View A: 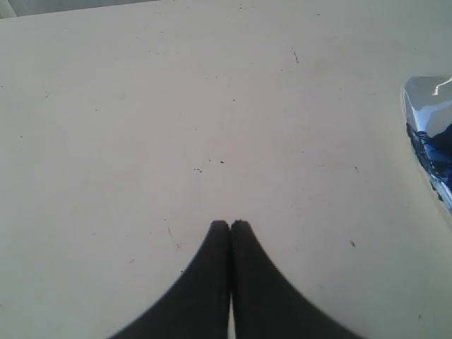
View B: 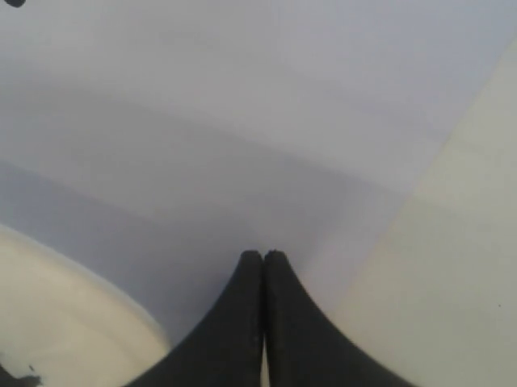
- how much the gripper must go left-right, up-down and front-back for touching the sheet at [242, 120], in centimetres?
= left by 0.7, up by 4.0, forward by 3.9
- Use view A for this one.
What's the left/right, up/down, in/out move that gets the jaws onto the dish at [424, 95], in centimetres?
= right by 19.0, up by 0.6, forward by 23.5
